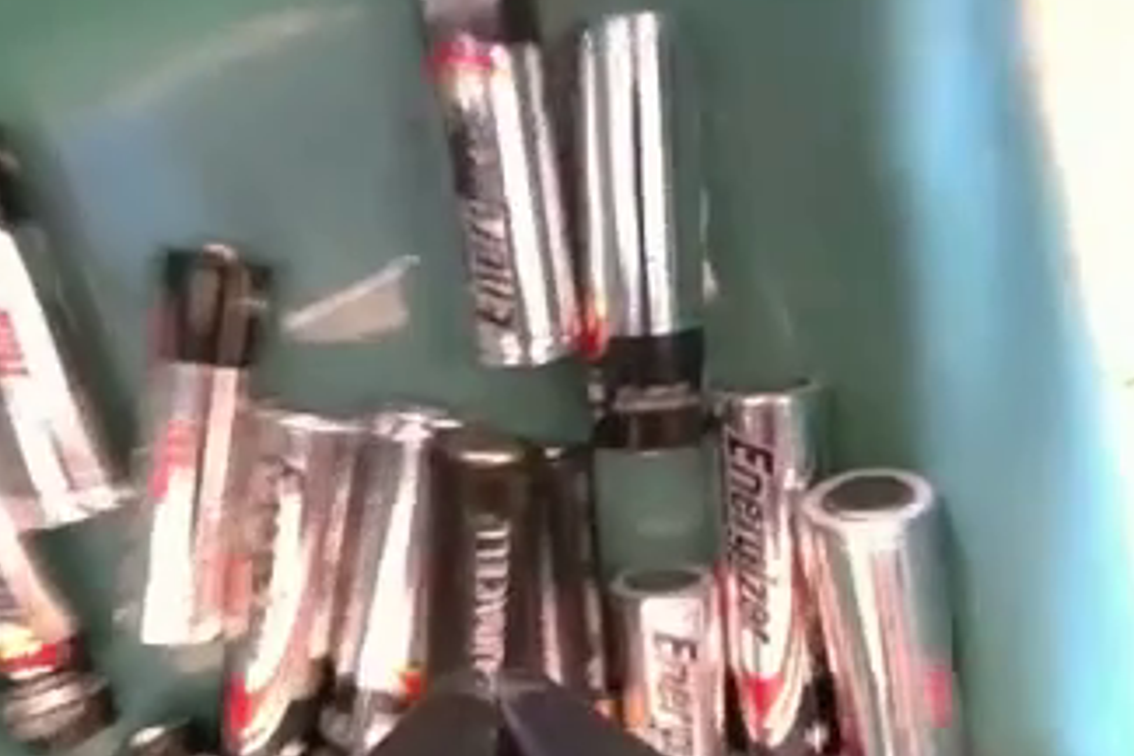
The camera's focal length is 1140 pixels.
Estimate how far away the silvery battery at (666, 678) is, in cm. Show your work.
Actual size ≈ 1.2 cm
Opposite edges: (625, 682), (722, 674)
Size in the image = √((722 − 625)² + (682 − 674)²) = 97 px
Depth = focal length × actual size ÷ size in the image = 1140 × 1.2 ÷ 97 = 14.1 cm
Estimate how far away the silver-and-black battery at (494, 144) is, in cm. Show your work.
Actual size ≈ 1.2 cm
Opposite edges: (449, 152), (552, 135)
Size in the image = √((552 − 449)² + (152 − 135)²) = 104 px
Depth = focal length × actual size ÷ size in the image = 1140 × 1.2 ÷ 104 = 13.2 cm
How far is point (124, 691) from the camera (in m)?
0.159
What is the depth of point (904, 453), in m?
0.143
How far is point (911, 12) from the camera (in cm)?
12.9
